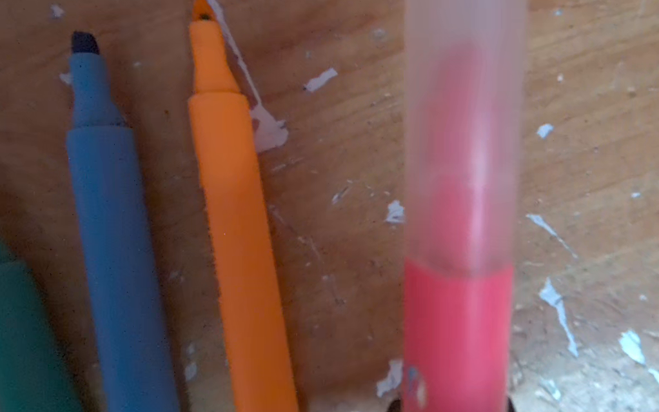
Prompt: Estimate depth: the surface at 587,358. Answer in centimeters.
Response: It's 11.8 cm away.

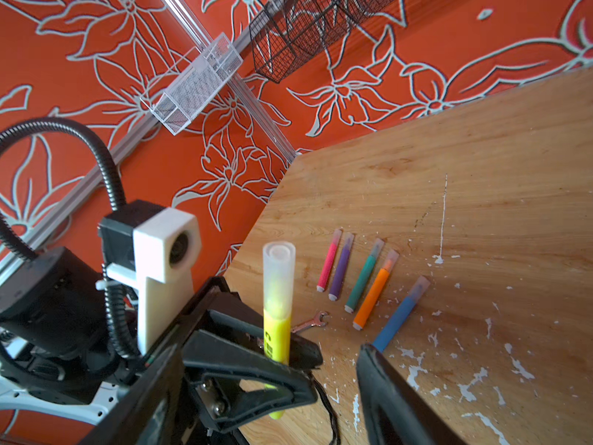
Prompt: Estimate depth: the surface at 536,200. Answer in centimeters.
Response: It's 36.6 cm away.

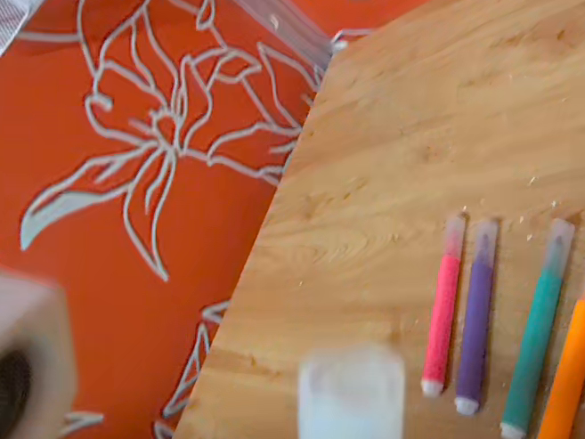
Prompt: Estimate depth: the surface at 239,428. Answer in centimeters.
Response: It's 60.4 cm away.

